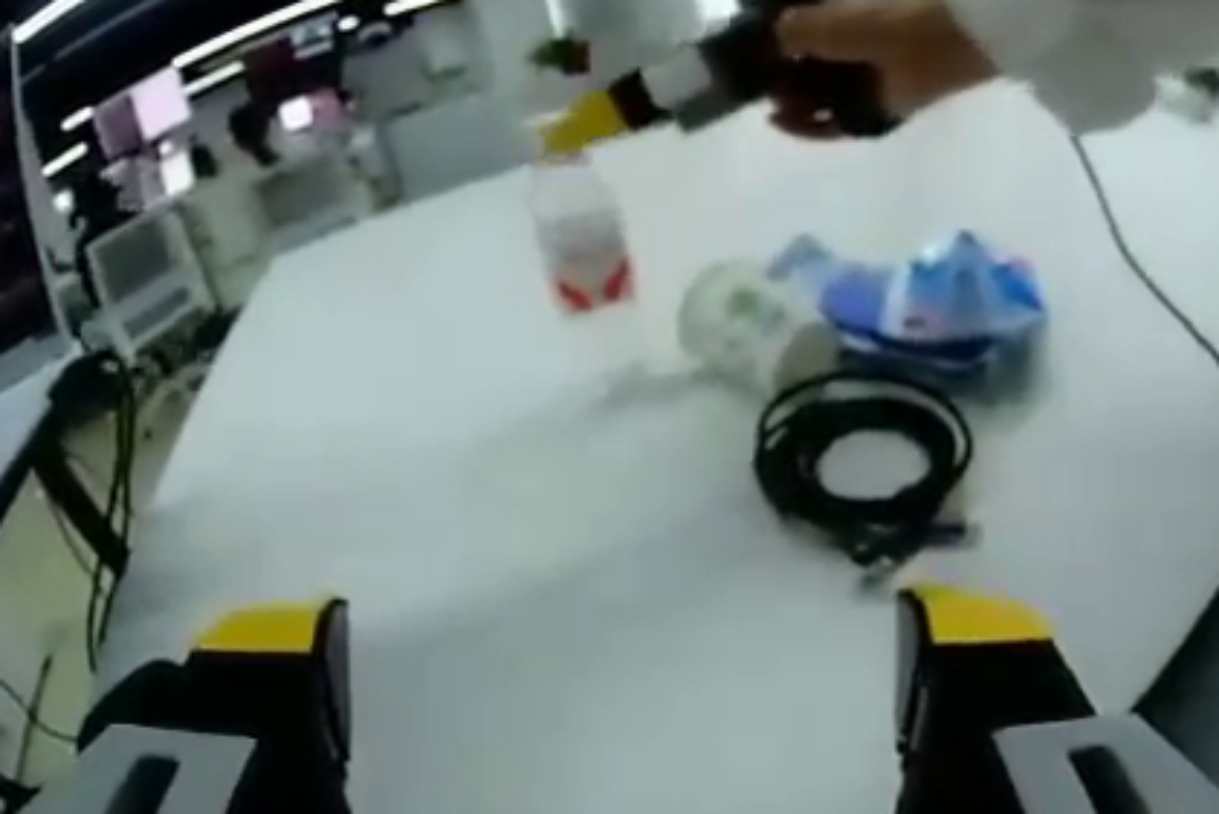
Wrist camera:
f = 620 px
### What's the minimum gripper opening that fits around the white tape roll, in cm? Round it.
Around 7 centimetres across.

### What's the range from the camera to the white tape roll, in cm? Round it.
I'd estimate 34 centimetres.

